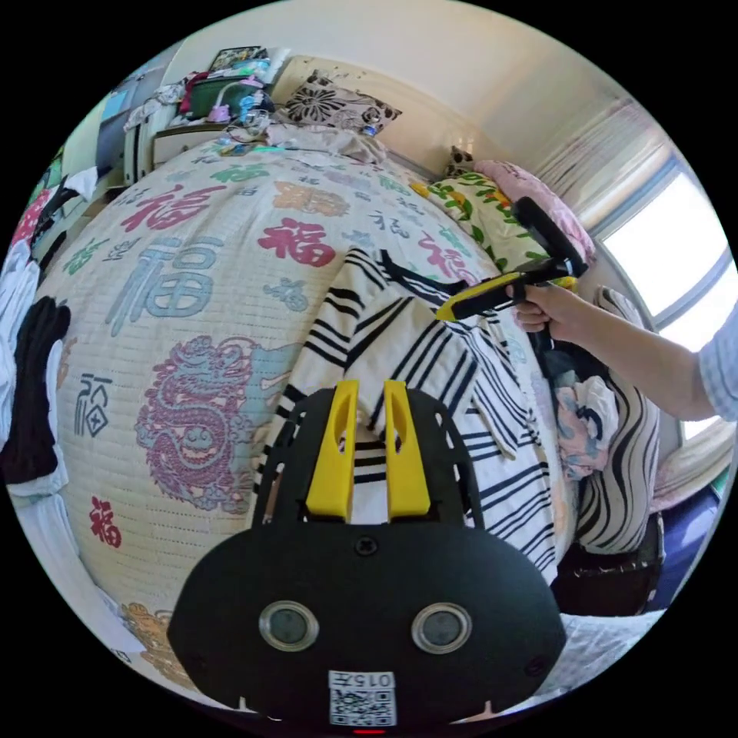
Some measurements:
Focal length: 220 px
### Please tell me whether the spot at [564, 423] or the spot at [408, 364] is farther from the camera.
the spot at [564, 423]

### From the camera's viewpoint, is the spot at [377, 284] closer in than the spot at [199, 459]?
nope

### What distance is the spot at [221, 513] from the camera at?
around 0.135 meters

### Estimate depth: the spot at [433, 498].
around 0.062 meters

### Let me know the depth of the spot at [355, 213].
around 0.424 meters

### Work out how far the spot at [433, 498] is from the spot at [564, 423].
around 0.691 meters

